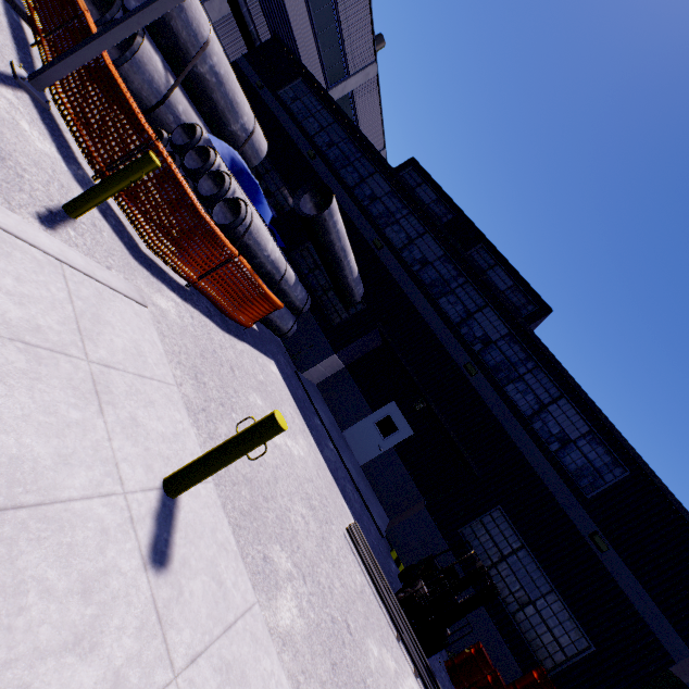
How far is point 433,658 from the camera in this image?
8385 millimetres

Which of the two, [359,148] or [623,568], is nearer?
[623,568]

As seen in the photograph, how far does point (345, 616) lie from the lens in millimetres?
5318

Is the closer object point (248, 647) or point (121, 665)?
point (121, 665)

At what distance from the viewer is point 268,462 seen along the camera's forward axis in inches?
235

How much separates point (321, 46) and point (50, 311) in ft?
94.6

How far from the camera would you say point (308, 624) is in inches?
168

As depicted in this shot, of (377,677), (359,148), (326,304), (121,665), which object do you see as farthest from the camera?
(359,148)

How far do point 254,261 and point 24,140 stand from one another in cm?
560

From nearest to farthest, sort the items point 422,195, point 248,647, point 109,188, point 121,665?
point 121,665 < point 248,647 < point 109,188 < point 422,195

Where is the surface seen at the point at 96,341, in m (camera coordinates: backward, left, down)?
(-3.38, 2.41, -0.03)

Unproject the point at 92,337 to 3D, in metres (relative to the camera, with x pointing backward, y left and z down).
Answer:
(-3.37, 2.44, -0.07)

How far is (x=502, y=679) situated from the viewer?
9135 mm

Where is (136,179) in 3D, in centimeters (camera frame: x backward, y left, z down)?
(-456, 273, -216)

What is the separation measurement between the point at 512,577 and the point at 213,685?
1061 cm

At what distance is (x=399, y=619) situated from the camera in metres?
7.19

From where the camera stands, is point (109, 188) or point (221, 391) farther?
point (221, 391)

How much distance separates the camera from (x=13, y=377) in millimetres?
2389

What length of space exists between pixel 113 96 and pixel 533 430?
13171 millimetres

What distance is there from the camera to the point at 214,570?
3.12 metres

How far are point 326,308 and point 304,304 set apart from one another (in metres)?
1.04

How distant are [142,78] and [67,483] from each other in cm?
1150

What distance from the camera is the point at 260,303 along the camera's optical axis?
28.2ft
